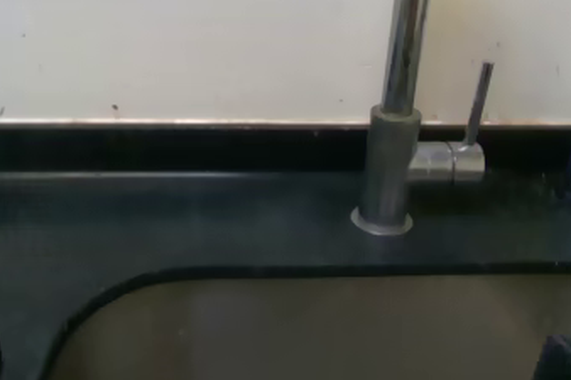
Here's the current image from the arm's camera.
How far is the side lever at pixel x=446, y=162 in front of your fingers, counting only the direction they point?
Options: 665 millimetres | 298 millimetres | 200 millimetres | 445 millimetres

298 millimetres

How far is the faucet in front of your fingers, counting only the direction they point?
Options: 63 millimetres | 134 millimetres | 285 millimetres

285 millimetres

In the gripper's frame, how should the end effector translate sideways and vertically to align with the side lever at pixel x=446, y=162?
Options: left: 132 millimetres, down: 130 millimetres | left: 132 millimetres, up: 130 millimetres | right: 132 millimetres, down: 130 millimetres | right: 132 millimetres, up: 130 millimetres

right: 132 millimetres, down: 130 millimetres

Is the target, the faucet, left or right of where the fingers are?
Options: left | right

right

